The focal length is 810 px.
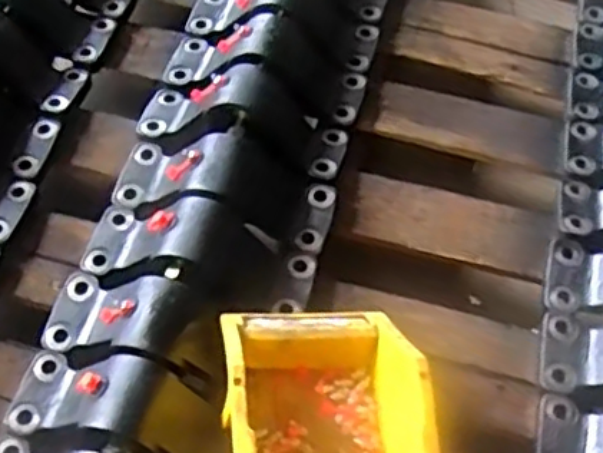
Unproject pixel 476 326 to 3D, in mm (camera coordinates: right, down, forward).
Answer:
(167, 96, 783)

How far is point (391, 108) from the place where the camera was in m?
0.927

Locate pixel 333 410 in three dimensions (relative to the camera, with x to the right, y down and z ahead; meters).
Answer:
(0.028, 0.163, 0.716)

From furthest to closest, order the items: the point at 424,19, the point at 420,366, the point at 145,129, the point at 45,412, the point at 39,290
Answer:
the point at 424,19 > the point at 145,129 > the point at 39,290 > the point at 45,412 > the point at 420,366

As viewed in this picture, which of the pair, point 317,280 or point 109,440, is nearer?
point 109,440

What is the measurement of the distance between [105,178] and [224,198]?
0.214 meters

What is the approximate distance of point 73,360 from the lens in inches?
29.02

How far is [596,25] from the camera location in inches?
40.20

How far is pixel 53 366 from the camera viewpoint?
73.4 centimetres

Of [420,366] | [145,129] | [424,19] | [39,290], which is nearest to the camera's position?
[420,366]

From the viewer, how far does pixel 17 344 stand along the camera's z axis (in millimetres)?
778

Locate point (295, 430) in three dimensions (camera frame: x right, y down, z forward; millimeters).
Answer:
(-5, 177, 699)

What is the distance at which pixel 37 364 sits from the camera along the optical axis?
72.9cm

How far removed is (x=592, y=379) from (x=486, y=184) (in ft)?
1.101

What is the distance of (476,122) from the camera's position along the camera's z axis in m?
0.908

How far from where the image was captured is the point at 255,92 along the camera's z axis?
84.6 centimetres

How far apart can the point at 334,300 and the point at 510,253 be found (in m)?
0.192

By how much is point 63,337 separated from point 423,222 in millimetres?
379

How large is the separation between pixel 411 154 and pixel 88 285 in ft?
1.648

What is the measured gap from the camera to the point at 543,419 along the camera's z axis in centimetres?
73.2

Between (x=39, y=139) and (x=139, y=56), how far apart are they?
18.2cm

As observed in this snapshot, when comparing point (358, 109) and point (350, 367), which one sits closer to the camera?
point (350, 367)

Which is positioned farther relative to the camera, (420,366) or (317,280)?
(317,280)
